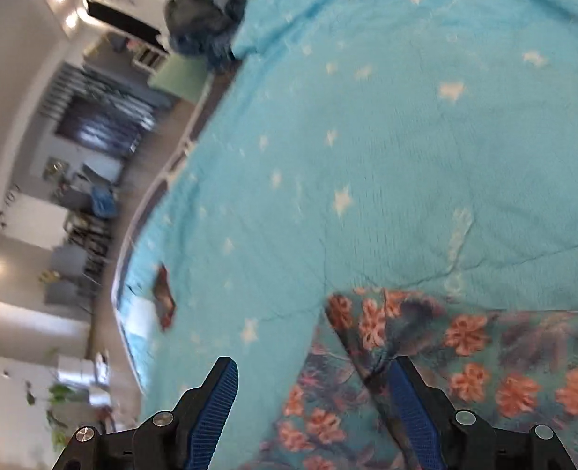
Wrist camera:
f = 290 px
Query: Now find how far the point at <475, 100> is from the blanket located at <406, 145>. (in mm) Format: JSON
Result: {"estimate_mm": 58}
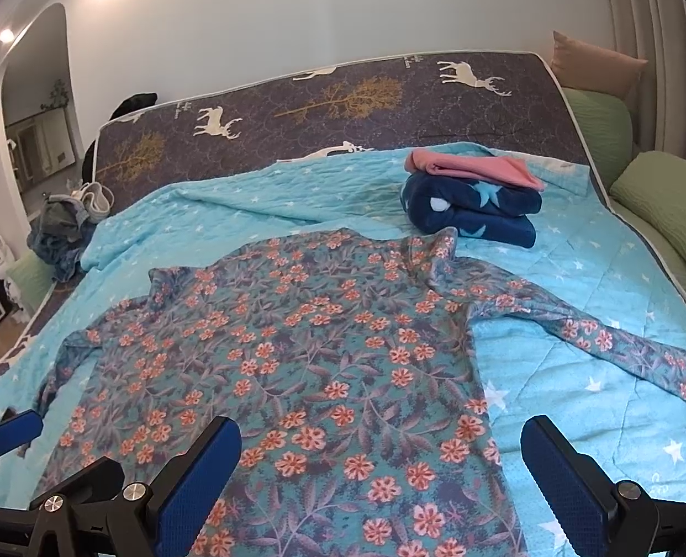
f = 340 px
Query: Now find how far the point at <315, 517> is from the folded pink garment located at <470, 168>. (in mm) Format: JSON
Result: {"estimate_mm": 465}
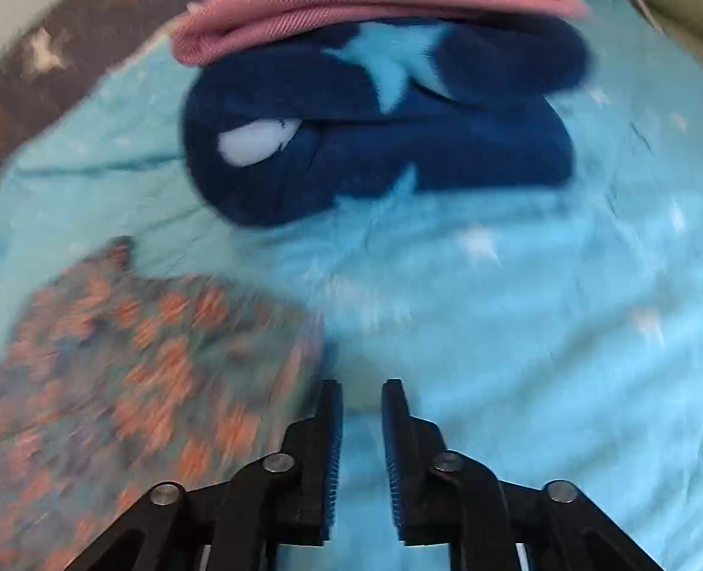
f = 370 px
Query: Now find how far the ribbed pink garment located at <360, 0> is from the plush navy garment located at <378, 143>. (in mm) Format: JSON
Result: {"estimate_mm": 65}
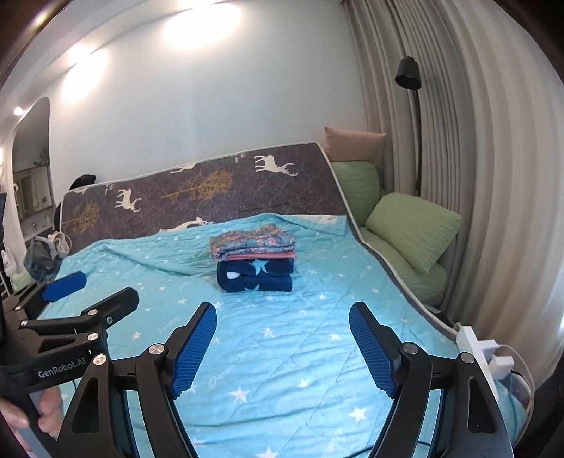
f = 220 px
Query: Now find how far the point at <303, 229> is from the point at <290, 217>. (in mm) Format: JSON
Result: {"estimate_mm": 87}
